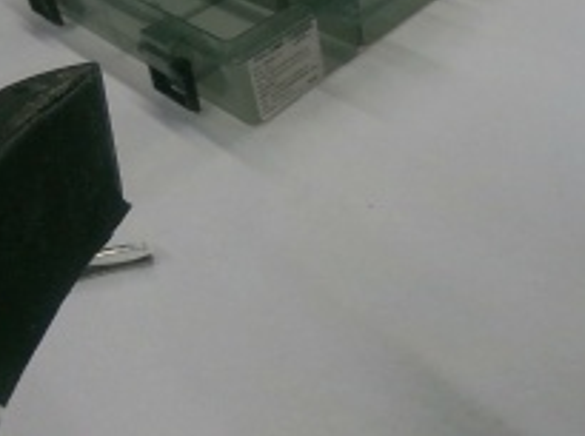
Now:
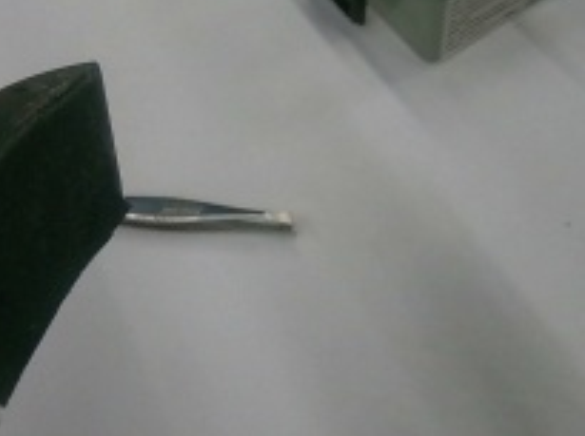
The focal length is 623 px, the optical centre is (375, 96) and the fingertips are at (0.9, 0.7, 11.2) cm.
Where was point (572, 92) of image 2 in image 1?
[369, 122]
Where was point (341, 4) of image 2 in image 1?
[180, 101]
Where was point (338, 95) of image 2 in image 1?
[183, 162]
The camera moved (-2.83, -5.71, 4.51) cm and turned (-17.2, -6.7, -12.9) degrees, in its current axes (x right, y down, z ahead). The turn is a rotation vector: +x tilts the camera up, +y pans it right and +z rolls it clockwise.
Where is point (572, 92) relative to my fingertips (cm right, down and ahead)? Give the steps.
In image 1: (369, 122)
Lens distortion: small
Corrected for the turn = (369, 122) rotated by (17.2, 6.7, 12.9) degrees = (459, -61)
Parallax in y = -61 − 92 = -153 px
Pixels from centre = -61 − 96 = -157 px
Depth = (focal length × move down − pixels from centre × move ahead) ÷ parallax = (623 × (-5.71) − (-157) × 4.51) ÷ (-153) = (-3557.33 − (-708.07)) ÷ (-153) = -2849.26 ÷ (-153) = 18.6 cm
Right of the camera = (x − centre x) × depth ÷ focal length = (572 − 375) × 18.6 ÷ 623 = 5.9 cm
Down from the camera = (y − centre y) × depth ÷ focal length = (92 − 96) × 18.6 ÷ 623 = -0.1 cm
From the fingertips = (right, down, depth) − fingertips = (5.9, -0.1, 18.6) − (0.9, 0.7, 11.2) = (5.0, -0.8, 7.4) cm
Would closing now pinch that exact spot? no
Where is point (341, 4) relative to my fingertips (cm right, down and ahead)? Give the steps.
In image 1: (180, 101)
Lens distortion: small
Corrected for the turn = (180, 101) rotated by (17.2, 6.7, 12.9) degrees = (275, -125)
Parallax in y = -125 − 4 = -129 px
Pixels from centre = -125 − 96 = -221 px
Depth = (focal length × move down − pixels from centre × move ahead) ÷ parallax = (623 × (-5.71) − (-221) × 4.51) ÷ (-129) = (-3557.33 − (-996.71)) ÷ (-129) = -2560.62 ÷ (-129) = 19.8 cm
Right of the camera = (x − centre x) × depth ÷ focal length = (341 − 375) × 19.8 ÷ 623 = -1.1 cm
Down from the camera = (y − centre y) × depth ÷ focal length = (4 − 96) × 19.8 ÷ 623 = -2.9 cm
From the fingertips = (right, down, depth) − fingertips = (-1.1, -2.9, 19.8) − (0.9, 0.7, 11.2) = (-2.0, -3.6, 8.6) cm
Would closing now pinch that exact spot? no
